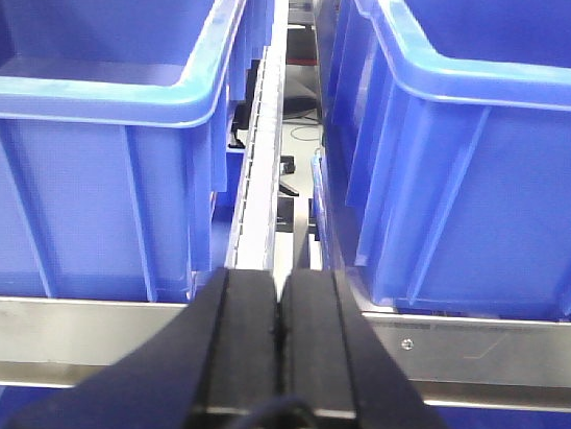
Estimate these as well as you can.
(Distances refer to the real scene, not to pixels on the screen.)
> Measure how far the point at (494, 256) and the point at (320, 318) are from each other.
0.248 meters
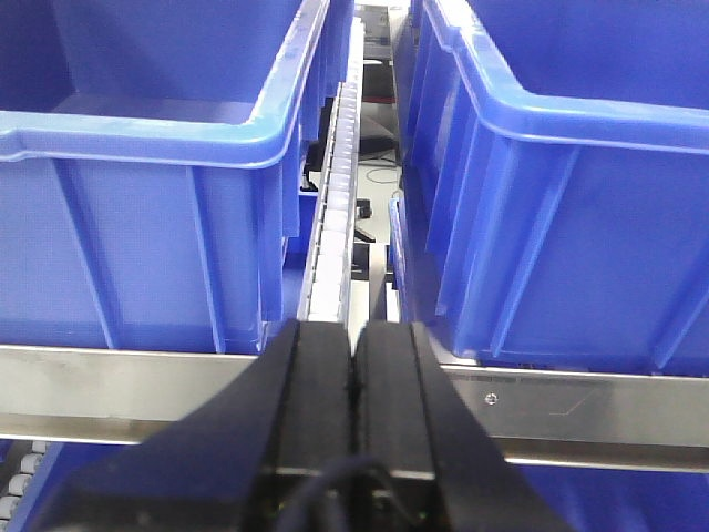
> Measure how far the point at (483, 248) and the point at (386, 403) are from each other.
0.212 meters
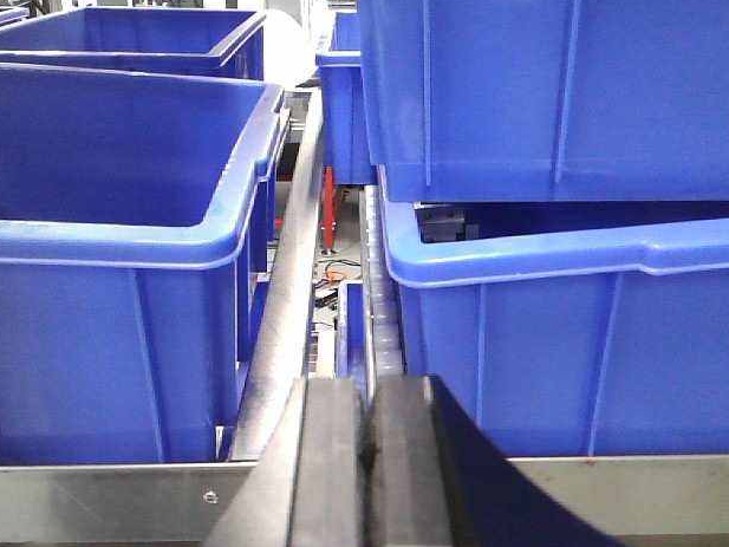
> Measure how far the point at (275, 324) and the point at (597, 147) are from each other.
0.261 meters
